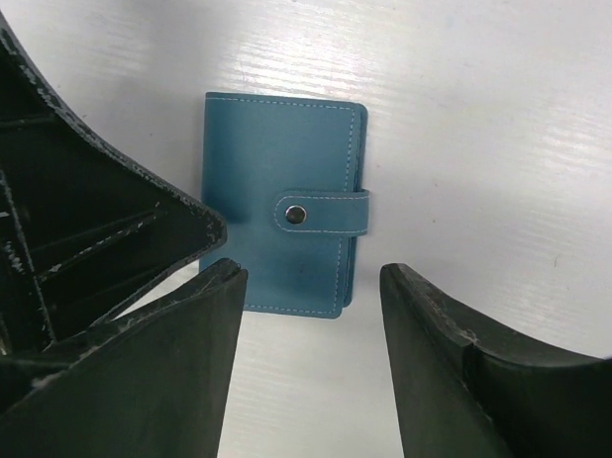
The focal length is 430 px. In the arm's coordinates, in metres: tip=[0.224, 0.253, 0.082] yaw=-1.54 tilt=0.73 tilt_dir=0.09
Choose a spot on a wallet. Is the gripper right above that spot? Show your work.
Wallet: at (284, 143)
Going straight down, the gripper lands at: (317, 238)
Gap right in the image: about -0.016 m
Gap up in the image: about 0.046 m
Image right, in the arm's axes = (cos(yaw), sin(yaw)) = (cos(-1.54), sin(-1.54)) = (0.031, -1.000)
Image up, in the arm's axes = (-sin(yaw), cos(yaw)) = (1.000, 0.031)
Move = gap right * image right + gap up * image up = -0.016 * (0.031, -1.000) + 0.046 * (1.000, 0.031) = (0.046, 0.017) m
Goal = tip + move = (0.224, 0.253) + (0.046, 0.017) = (0.270, 0.270) m
Length of the move = sqrt(0.046^2 + 0.017^2) = 0.049 m
Lined up (within 0.02 m)? 0.049 >= 0.02, so no
